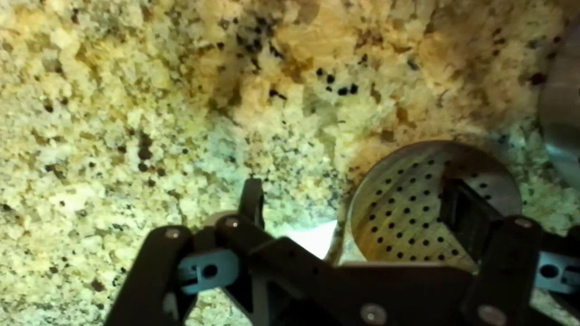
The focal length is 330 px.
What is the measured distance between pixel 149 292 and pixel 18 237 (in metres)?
0.169

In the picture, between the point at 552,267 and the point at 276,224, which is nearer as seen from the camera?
the point at 552,267

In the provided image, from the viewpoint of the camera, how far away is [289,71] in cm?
16.3

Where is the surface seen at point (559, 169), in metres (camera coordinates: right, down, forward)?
(0.135, 0.003, 0.168)

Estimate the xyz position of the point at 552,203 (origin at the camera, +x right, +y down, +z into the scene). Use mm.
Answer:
(139, 21, 178)

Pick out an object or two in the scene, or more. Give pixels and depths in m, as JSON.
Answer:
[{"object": "metal strainer", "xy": [403, 208], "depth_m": 0.173}]

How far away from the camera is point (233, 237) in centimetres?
10.6

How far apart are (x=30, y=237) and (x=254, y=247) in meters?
0.172

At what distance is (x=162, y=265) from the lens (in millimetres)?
93

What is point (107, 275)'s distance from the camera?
7.94 inches

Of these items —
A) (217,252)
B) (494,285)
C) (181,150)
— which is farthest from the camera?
(181,150)

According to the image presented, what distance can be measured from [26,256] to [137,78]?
0.436ft

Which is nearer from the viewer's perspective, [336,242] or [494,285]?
[494,285]

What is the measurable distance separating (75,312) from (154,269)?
0.555 ft

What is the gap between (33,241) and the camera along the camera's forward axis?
0.197 metres

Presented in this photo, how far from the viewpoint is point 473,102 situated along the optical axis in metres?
0.164

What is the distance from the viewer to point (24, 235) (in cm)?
19.5

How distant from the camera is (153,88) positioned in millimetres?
168
